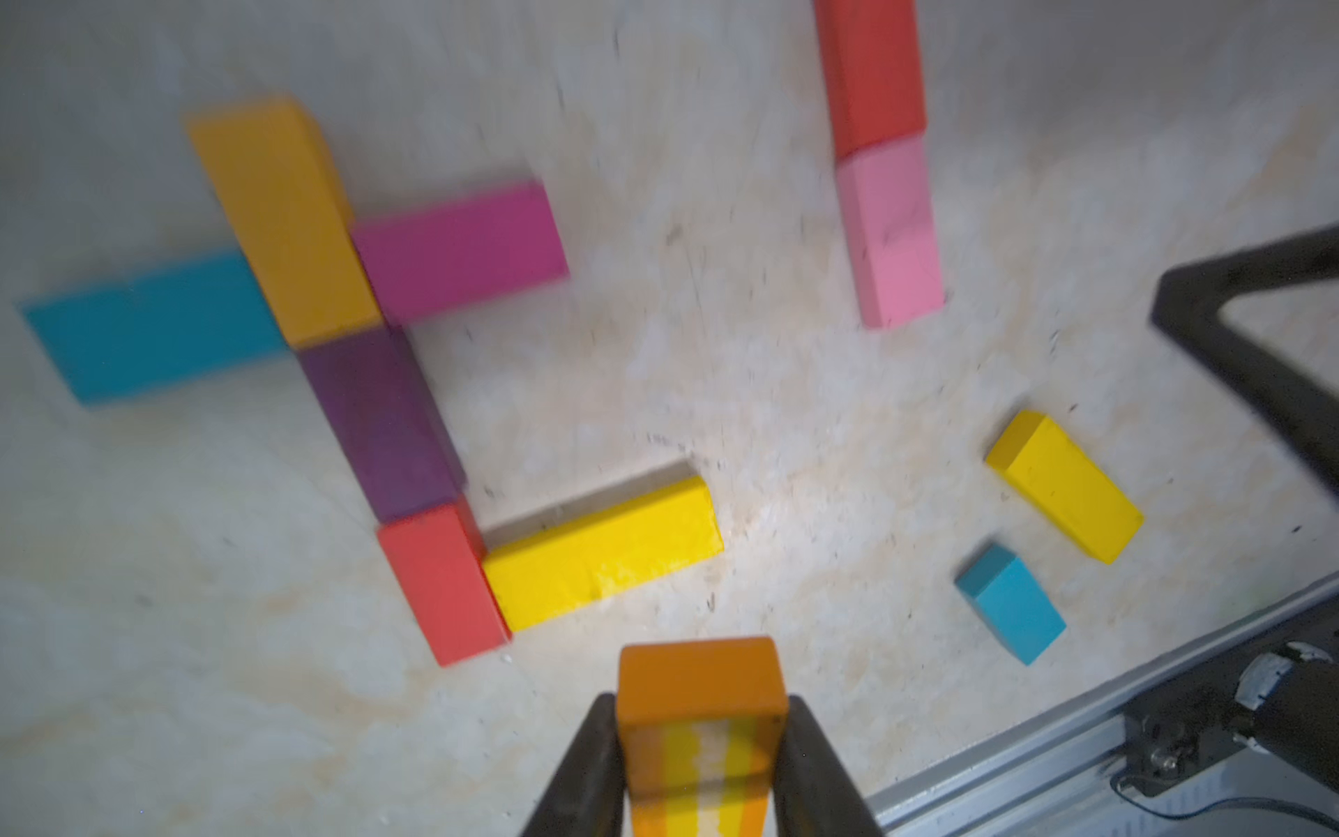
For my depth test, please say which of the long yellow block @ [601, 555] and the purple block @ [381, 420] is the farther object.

The long yellow block.

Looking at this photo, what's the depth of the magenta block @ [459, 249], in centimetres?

It's 14.7 centimetres away.

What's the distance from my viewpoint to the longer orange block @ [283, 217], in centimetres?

I'd estimate 13.6 centimetres.

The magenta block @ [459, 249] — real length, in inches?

I make the magenta block @ [459, 249] about 2.3 inches.

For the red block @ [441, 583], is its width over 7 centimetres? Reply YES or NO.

NO

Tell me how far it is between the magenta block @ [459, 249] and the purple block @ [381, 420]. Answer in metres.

Straight line: 0.059 metres.

